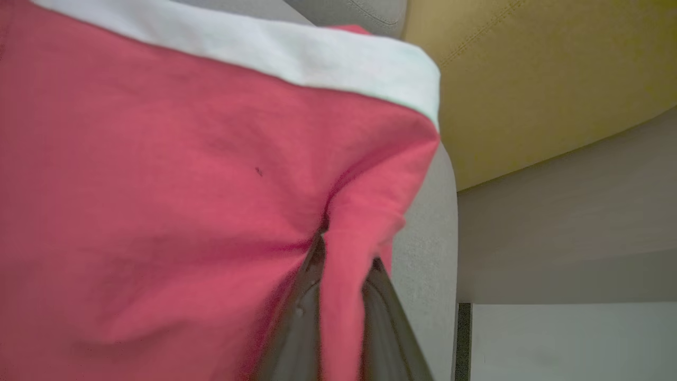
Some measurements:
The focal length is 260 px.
How far off is the beige wall panel at 570,211 from whoever took this picture? Answer in a sentence.
In this image, the depth of the beige wall panel at 570,211 is roughly 0.430 m.
how far apart the beige wall panel at 570,211 and point 539,190
Answer in a sentence.
Between the beige wall panel at 570,211 and point 539,190, the distance is 0.067 m.
Compare point 411,38 with point 509,14: which one is closer to the camera? Answer in a sentence.
Between point 509,14 and point 411,38, the nearer to the camera turns out to be point 509,14.
From the camera's point of view, is point 472,238 or point 545,220 farther away? Answer in a sentence.
In terms of distance to the camera, between point 545,220 and point 472,238 the larger belongs to point 472,238.
What depth does the camera see point 482,188 at? Answer in a sentence.
Measured from the camera, point 482,188 is 0.576 m away.
Can you tell me whether point 539,190 or point 545,26 is closer to the camera? Answer in a sentence.
Measured from the camera, the closer of point 539,190 and point 545,26 is point 545,26.
